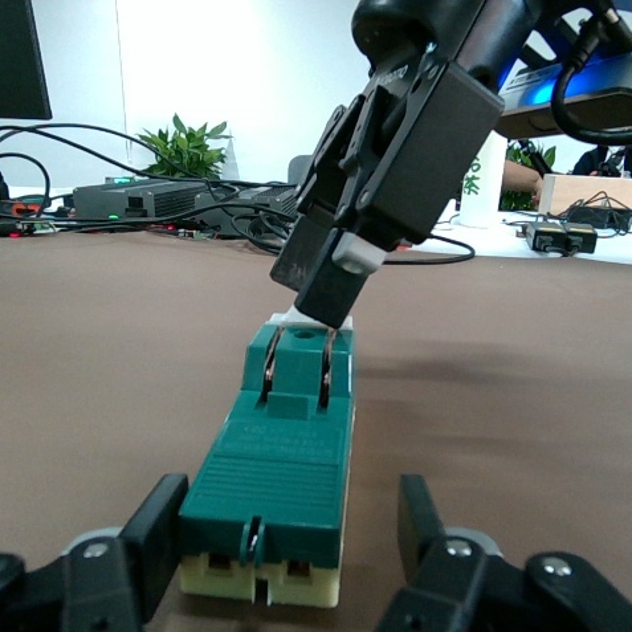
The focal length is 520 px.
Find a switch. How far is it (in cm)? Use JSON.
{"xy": [293, 449], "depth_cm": 16.3}
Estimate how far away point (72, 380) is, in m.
0.27
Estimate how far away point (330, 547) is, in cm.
13.4
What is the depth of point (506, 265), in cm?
60.0
